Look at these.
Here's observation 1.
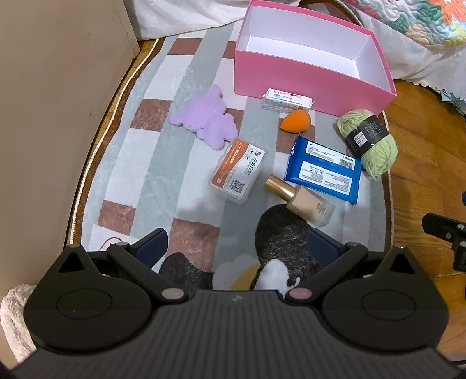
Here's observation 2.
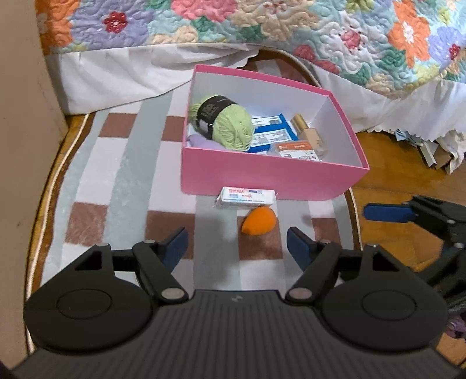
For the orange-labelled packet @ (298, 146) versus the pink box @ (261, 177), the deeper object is the orange-labelled packet.
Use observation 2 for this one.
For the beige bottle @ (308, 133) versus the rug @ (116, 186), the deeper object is the beige bottle.
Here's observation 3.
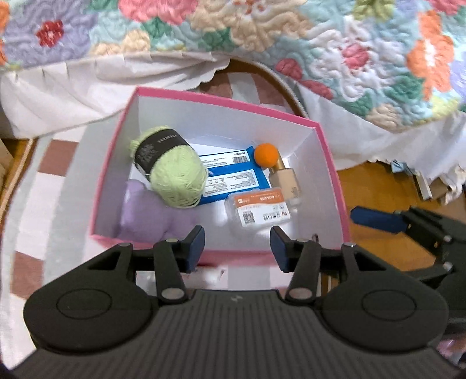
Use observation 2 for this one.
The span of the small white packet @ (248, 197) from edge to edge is 3 cm.
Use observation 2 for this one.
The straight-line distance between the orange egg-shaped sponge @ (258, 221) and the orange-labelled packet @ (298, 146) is 17 cm.
